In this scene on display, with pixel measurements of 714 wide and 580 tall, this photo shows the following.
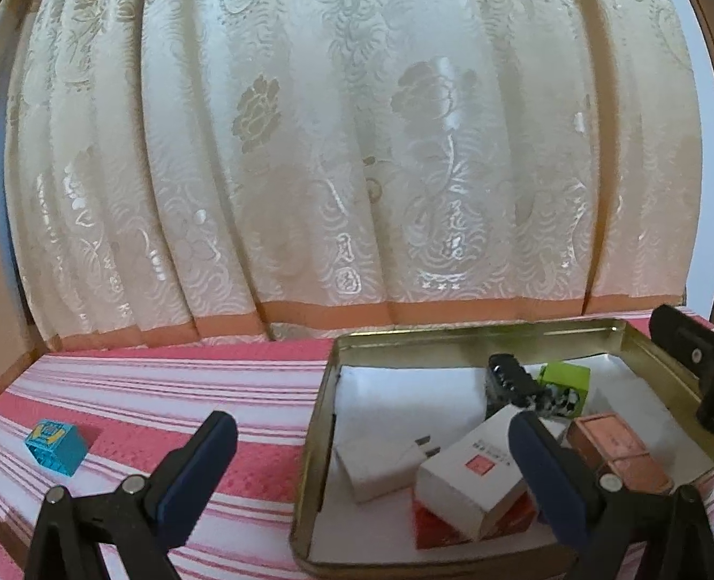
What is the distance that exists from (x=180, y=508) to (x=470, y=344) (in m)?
0.259

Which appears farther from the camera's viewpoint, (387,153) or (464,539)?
(387,153)

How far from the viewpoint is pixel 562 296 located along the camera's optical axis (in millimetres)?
363

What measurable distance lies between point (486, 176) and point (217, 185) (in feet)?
0.945

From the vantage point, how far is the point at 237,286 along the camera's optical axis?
358mm

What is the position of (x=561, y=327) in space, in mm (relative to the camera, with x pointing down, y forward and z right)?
(31, 263, 192)

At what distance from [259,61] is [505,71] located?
10.75 inches

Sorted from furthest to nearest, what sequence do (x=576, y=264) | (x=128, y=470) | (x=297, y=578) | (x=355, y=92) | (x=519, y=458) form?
(x=576, y=264) > (x=355, y=92) > (x=128, y=470) > (x=297, y=578) > (x=519, y=458)

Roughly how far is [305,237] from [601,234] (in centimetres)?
36.5

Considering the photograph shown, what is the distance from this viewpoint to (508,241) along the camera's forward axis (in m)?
0.337

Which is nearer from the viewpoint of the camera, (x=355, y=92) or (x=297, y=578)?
(x=297, y=578)

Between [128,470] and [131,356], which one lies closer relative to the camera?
[128,470]

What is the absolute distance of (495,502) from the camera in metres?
0.102

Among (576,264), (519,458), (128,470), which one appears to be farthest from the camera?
(576,264)

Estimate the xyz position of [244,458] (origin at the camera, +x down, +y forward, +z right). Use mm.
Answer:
(122, 208, -85)

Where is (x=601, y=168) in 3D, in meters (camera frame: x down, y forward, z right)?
(-0.158, 0.297, 0.294)

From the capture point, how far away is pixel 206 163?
1.012 ft

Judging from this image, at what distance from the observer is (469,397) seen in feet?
0.802

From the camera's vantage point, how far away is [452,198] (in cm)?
32.4

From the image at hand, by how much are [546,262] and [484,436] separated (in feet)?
0.956

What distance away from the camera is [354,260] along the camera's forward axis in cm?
34.8

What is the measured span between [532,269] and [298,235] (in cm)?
28.0

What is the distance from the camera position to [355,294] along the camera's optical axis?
36.4 centimetres
